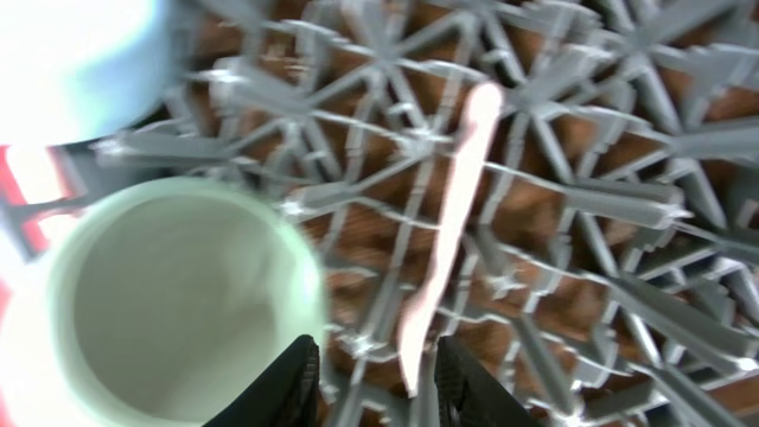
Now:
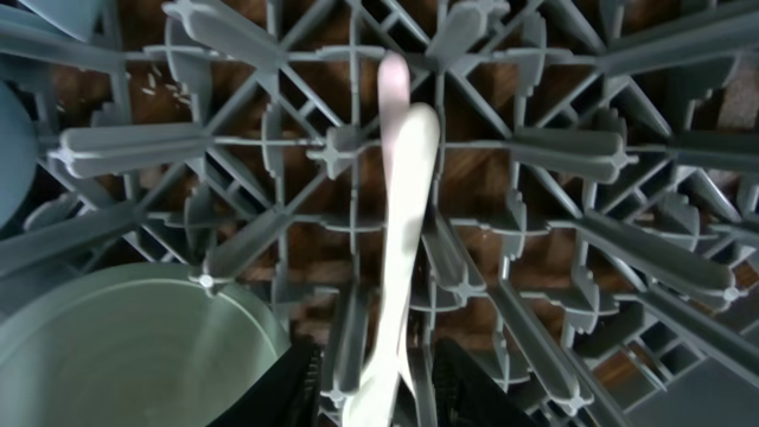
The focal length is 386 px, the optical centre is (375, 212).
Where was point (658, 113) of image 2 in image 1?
[716, 202]
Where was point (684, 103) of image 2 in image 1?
[742, 201]
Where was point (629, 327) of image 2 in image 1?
[634, 401]
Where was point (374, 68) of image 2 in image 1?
[464, 91]
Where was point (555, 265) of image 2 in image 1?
[578, 318]
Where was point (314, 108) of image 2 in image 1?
[404, 110]
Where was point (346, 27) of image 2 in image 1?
[452, 51]
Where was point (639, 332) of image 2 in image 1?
[644, 408]
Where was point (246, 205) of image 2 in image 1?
[315, 174]
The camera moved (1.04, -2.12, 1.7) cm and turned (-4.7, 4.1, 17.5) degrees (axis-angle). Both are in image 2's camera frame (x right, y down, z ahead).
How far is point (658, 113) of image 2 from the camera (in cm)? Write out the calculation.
Same point in image 1: (716, 202)
Lens distortion: small
Without the rotation = (716, 202) rotated by (4.7, -4.1, -17.5) degrees = (653, 78)
Shift in y = 78 - 113 = -35 px
Pixels from centre = 78 - 212 = -134 px
Depth = (focal length * move down - pixels from centre * move ahead) / shift = (386 * (-2.12) - (-134) * 1.7) / (-35) = (-818.32 - (-227.8)) / (-35) = -590.52 / (-35) = 16.9 cm
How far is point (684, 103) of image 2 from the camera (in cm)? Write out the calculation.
Same point in image 1: (742, 201)
Lens distortion: small
Without the rotation = (742, 201) rotated by (4.7, -4.1, -17.5) degrees = (675, 70)
Shift in y = 70 - 103 = -33 px
Pixels from centre = 70 - 212 = -142 px
Depth = (focal length * move down - pixels from centre * move ahead) / shift = (386 * (-2.12) - (-142) * 1.7) / (-33) = (-818.32 - (-241.4)) / (-33) = -576.92 / (-33) = 17.5 cm
